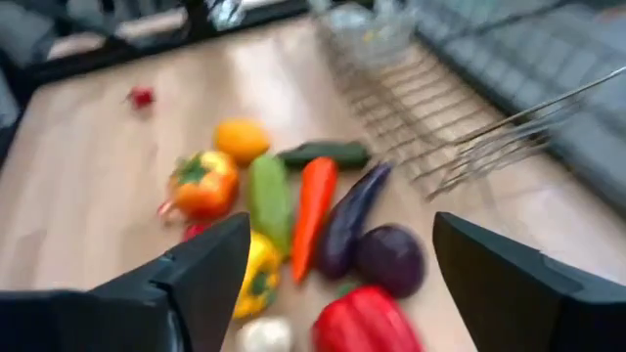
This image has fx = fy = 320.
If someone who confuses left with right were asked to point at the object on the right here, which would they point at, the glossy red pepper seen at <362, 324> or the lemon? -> the lemon
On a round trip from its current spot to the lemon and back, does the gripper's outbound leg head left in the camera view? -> yes
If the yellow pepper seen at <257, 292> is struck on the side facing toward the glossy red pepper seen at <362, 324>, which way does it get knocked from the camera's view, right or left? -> left
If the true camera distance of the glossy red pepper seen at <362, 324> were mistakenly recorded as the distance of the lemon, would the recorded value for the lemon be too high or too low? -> too low
